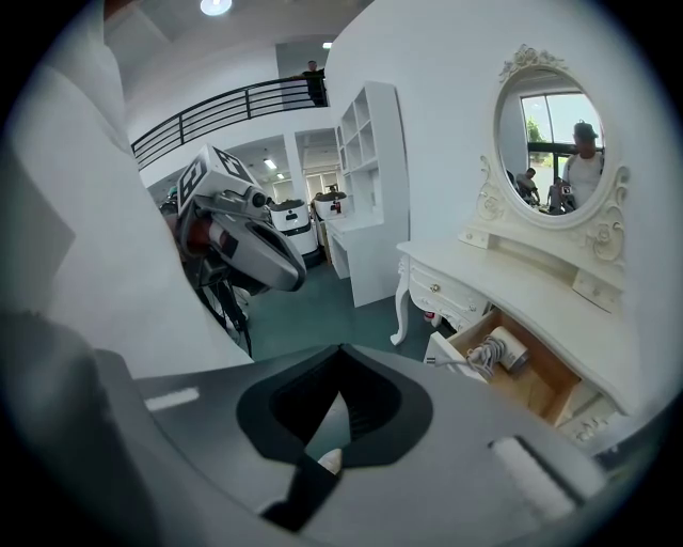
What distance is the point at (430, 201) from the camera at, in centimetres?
It's 102.7 centimetres away.

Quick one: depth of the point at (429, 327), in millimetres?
It's 1220 millimetres away.

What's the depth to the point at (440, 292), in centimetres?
57.8 centimetres.

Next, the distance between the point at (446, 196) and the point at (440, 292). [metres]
About 0.686 metres, straight-line.

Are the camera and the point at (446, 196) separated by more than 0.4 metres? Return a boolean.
true

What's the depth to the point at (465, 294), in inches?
The point at (465, 294) sits about 18.1 inches away.

